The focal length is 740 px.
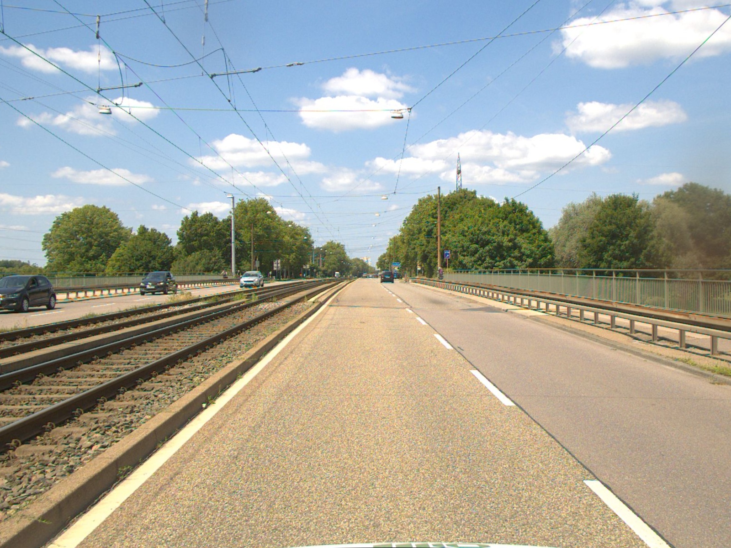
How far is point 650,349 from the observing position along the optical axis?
46.6 feet

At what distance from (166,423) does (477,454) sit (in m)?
2.82

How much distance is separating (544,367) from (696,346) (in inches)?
170

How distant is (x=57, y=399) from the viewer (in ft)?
28.2

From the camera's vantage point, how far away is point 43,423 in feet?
22.1

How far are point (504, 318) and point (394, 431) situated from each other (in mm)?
17151

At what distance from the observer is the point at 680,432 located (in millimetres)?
7078

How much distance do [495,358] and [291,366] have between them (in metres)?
3.71

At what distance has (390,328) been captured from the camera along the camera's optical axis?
19.0 m

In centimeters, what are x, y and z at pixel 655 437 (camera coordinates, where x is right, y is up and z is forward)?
(273, -147, 686)

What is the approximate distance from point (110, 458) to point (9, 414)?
9.26 ft

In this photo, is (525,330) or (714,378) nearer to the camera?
(714,378)

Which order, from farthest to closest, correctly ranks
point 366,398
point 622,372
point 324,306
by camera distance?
point 324,306, point 622,372, point 366,398

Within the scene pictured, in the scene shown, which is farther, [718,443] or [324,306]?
[324,306]

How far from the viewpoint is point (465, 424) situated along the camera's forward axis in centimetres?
743

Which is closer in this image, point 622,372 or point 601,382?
point 601,382

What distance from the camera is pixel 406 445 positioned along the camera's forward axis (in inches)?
259

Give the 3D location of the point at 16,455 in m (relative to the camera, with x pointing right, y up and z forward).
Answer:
(-2.73, -1.36, 5.88)

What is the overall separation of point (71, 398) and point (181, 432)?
2.23 metres

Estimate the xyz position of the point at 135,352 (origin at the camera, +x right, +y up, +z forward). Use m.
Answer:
(-4.13, -1.35, 13.43)

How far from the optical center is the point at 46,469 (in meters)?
5.30

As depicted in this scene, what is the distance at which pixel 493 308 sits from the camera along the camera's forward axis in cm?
2880

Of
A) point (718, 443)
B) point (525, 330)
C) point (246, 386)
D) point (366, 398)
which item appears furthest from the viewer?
point (525, 330)
